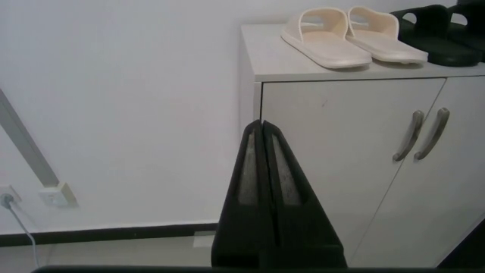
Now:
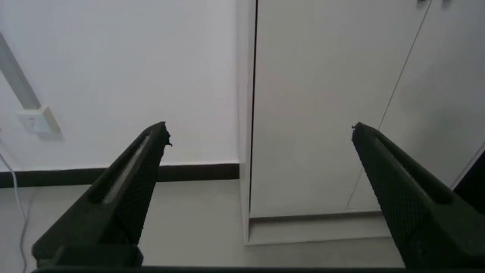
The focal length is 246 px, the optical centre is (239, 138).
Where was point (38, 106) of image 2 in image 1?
[56, 183]
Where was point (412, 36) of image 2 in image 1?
[390, 180]
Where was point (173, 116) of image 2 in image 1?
[179, 187]
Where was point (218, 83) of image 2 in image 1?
[221, 163]
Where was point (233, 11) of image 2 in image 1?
[235, 112]
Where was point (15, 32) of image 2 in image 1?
[36, 131]
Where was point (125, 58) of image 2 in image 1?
[136, 146]
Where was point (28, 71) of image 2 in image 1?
[46, 159]
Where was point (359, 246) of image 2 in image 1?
out of view
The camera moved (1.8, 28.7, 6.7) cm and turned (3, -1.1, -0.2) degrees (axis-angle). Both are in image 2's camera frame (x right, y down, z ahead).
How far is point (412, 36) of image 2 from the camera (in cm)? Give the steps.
Same point in image 1: (390, 180)
Lens distortion: small
Without the rotation = (390, 180) rotated by (-3, 1.1, 0.2) degrees = (398, 195)
Disparity in y = 195 - 36 = 159 px
Pixels from centre = 195 - 138 = 57 px
Depth = (focal length * move down - pixels from centre * move ahead) / disparity = (246 * 28.7 - 57 * 6.7) / 159 = (7060.2 - 381.9) / 159 = 6678.3 / 159 = 42.0 cm
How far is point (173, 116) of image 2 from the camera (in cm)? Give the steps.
Same point in image 1: (179, 187)
Lens distortion: small
Without the rotation = (179, 187) rotated by (-3, 1.1, 0.2) degrees = (183, 200)
Disparity in y = 200 - 116 = 84 px
Pixels from centre = 200 - 138 = 62 px
Depth = (focal length * move down - pixels from centre * move ahead) / disparity = (246 * 28.7 - 62 * 6.7) / 84 = (7060.2 - 415.4) / 84 = 6644.8 / 84 = 79.1 cm
